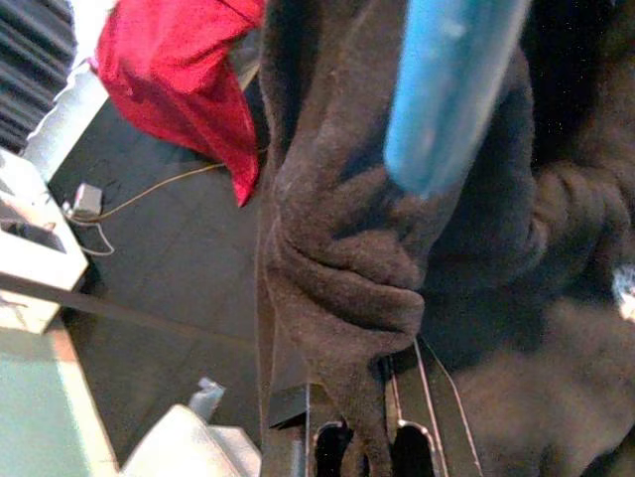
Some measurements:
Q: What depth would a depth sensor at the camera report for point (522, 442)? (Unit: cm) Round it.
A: 10
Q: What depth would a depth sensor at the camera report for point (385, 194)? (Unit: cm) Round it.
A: 7
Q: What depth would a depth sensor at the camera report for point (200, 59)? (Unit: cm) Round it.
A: 101
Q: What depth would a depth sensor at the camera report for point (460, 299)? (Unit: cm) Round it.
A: 11
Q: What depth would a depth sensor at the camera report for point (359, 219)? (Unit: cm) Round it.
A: 6
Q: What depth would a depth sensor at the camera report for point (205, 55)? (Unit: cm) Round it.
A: 101
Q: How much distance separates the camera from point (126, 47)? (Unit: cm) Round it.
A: 119
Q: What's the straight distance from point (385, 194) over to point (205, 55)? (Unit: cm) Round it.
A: 109
